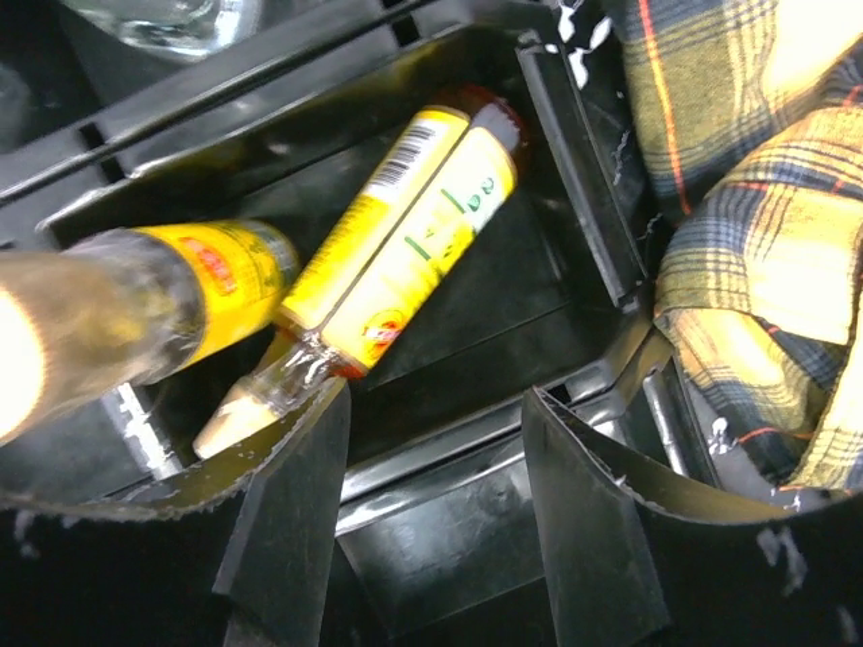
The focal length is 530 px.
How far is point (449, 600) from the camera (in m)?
0.265
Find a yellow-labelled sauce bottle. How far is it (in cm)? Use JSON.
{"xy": [448, 174], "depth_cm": 17.2}
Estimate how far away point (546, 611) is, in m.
0.252
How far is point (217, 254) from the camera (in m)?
0.140
